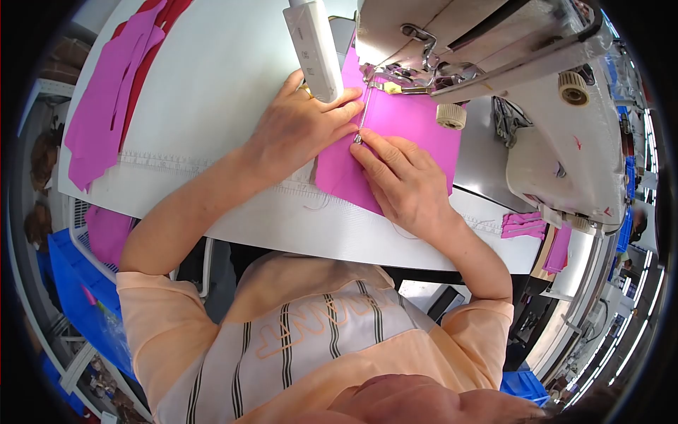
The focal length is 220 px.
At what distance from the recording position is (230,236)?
223 millimetres

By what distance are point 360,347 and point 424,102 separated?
29.4cm

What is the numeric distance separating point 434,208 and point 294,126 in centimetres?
15.2

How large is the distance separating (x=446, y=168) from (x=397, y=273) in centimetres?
38.7

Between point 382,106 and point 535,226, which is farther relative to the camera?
point 535,226

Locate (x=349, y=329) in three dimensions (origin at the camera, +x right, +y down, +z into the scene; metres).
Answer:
(0.008, 0.124, 0.216)

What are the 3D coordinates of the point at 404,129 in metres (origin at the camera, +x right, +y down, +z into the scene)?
(0.073, -0.101, 0.230)

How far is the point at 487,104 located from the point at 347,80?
227 mm

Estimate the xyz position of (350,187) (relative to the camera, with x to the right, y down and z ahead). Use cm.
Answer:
(1.0, -3.2, 23.7)

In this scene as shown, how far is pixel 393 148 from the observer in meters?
0.201

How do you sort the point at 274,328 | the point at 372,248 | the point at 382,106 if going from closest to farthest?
1. the point at 274,328
2. the point at 382,106
3. the point at 372,248

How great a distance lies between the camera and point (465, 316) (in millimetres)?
262

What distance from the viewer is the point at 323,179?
0.734 ft

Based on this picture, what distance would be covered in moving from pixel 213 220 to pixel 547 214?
45.6cm

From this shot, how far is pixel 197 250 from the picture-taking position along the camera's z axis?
2.422 feet

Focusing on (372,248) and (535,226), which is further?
(535,226)

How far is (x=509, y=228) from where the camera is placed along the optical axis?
12.00 inches

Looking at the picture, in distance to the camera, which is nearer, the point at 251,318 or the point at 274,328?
the point at 274,328

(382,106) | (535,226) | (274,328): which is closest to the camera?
(274,328)

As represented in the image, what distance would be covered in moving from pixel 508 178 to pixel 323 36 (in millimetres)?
346

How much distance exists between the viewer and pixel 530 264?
1.150 ft

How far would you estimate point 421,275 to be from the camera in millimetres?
580

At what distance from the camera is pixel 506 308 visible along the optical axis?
22.8 centimetres
